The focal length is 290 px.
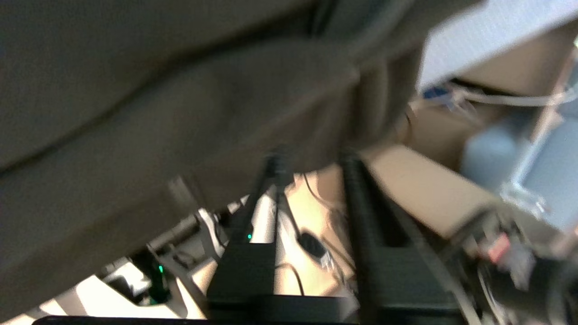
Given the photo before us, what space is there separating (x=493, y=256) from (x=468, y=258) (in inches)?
1.03

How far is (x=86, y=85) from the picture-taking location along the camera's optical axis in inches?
4.90

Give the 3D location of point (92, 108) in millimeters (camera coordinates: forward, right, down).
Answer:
(130, -87, -24)

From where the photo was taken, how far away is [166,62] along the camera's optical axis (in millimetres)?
137

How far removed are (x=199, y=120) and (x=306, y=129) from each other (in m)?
0.110

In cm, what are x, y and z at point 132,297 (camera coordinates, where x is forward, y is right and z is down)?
(67.3, -36.1, 31.1)

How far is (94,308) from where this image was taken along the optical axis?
599 millimetres

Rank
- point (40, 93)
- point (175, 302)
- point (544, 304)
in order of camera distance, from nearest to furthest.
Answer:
point (40, 93) < point (544, 304) < point (175, 302)

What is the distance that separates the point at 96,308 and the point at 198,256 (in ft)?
0.754

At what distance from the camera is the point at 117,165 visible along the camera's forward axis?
145 millimetres

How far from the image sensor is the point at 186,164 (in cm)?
16.3

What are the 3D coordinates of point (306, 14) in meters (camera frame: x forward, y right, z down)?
(0.160, 0.010, -0.081)

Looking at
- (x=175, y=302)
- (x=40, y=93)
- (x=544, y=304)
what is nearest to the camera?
(x=40, y=93)

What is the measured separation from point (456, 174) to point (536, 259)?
84.9 centimetres

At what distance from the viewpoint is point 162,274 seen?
71.3cm

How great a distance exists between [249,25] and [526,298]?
374mm

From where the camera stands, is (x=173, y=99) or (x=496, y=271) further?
(x=496, y=271)

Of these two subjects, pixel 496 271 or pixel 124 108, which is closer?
pixel 124 108

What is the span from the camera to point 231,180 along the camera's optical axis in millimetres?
227

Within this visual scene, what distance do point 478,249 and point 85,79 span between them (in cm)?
39.8

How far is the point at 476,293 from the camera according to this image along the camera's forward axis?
353 mm

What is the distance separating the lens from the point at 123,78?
131 millimetres

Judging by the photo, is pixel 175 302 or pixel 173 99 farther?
pixel 175 302
